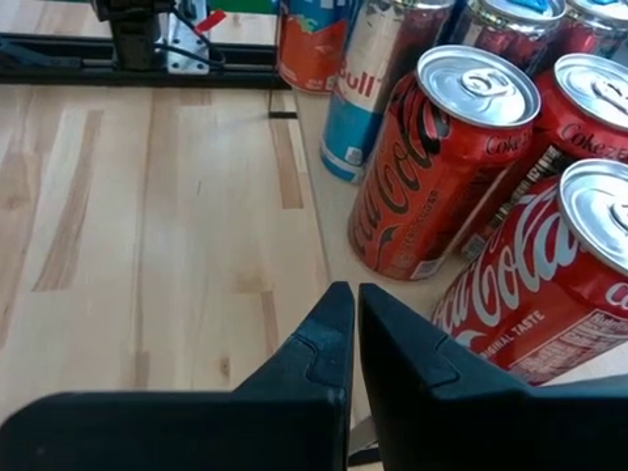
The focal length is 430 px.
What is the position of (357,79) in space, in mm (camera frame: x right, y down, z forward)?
(24, -87, 233)

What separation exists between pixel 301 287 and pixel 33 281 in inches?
9.35

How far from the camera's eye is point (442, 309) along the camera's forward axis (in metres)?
0.215

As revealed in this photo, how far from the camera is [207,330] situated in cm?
37.4

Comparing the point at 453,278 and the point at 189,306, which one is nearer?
the point at 453,278

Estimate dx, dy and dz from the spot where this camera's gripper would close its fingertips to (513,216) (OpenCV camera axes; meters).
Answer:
(0.065, -0.025, 0.055)

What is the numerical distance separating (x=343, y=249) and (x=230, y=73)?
1.249 feet

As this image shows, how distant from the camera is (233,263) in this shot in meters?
0.415

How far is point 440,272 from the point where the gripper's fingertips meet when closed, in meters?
0.162

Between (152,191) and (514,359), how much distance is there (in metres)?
0.384

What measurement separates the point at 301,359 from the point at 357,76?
0.199 meters

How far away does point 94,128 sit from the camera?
486 millimetres

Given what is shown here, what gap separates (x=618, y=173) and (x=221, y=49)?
0.531 metres

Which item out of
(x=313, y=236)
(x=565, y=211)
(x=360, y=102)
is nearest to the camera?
(x=565, y=211)

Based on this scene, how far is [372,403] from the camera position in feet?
0.295

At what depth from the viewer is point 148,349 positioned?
358 mm

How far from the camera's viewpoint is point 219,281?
0.402 metres

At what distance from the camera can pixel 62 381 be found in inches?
13.20

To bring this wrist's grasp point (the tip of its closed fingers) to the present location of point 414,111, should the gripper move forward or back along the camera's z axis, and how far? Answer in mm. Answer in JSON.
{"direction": "forward", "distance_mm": 65}

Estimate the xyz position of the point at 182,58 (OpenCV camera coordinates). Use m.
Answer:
(-0.168, -0.228, 0.543)

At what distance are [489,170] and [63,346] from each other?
0.348m

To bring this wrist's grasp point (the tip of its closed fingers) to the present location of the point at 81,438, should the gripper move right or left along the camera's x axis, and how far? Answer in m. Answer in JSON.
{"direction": "left", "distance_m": 0.032}

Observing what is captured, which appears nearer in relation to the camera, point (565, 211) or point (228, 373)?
point (565, 211)

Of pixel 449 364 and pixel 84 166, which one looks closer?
pixel 449 364

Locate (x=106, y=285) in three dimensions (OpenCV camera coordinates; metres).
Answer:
(-0.186, 0.045, 0.384)

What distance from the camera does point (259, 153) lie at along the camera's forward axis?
1.642 ft

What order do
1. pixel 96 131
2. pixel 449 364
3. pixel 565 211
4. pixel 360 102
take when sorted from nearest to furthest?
pixel 449 364 < pixel 565 211 < pixel 360 102 < pixel 96 131
